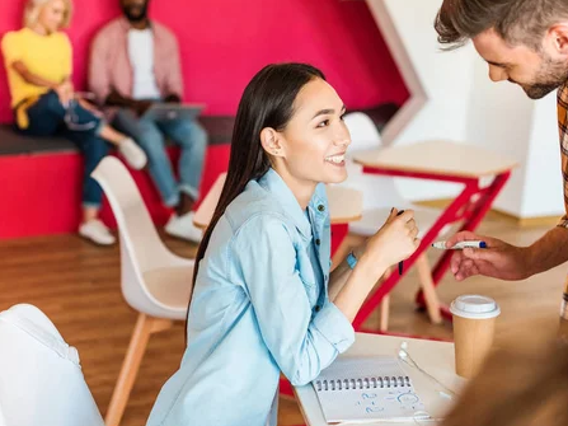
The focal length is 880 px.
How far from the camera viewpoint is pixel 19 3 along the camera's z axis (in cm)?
499

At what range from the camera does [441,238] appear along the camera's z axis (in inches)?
149

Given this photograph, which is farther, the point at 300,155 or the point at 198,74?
the point at 198,74

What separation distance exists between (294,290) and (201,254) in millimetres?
313

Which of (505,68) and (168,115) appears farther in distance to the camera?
(168,115)

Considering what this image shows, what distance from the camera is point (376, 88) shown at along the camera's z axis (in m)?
6.12

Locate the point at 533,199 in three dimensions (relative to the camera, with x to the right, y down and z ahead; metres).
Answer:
(1.48, -0.08, 5.30)

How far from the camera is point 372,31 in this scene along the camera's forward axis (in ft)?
19.8

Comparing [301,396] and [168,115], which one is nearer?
[301,396]

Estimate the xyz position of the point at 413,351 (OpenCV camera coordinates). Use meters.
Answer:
(0.25, 0.27, 1.75)

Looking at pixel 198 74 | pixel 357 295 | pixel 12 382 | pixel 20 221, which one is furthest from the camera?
pixel 198 74

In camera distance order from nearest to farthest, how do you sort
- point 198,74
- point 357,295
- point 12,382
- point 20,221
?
point 12,382, point 357,295, point 20,221, point 198,74

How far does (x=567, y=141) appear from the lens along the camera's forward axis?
1.58 meters

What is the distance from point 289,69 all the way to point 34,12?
3.38 meters

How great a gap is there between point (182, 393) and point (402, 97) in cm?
486

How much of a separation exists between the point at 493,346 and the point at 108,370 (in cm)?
270

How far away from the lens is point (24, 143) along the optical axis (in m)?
4.60

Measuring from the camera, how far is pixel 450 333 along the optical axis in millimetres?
3718

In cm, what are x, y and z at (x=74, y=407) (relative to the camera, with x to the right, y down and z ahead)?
(-38, 35, 158)

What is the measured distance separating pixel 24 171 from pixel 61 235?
1.35 feet

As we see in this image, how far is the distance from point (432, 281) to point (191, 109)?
67.3 inches

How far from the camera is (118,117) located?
4.85 m

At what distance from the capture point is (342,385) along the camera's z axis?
1.58 meters
